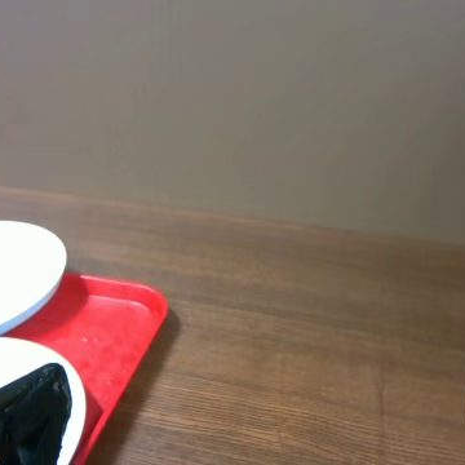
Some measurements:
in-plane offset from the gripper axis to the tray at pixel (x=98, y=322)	left by 0.16 m and down by 0.16 m
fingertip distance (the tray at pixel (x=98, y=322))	0.33 m
